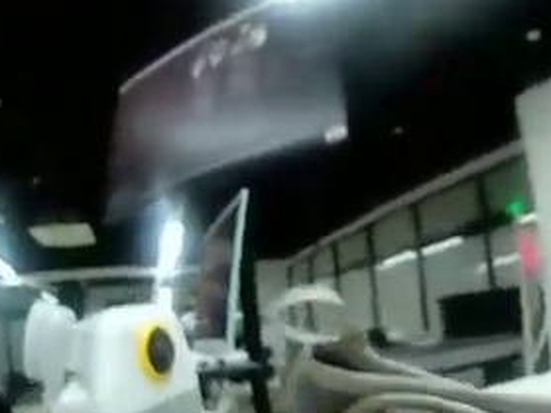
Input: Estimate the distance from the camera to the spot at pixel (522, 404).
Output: 0.10 metres
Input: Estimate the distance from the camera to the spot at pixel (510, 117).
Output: 3.25 metres
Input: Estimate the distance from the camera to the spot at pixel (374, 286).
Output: 5.25 metres
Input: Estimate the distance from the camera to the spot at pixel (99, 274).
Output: 4.95 metres
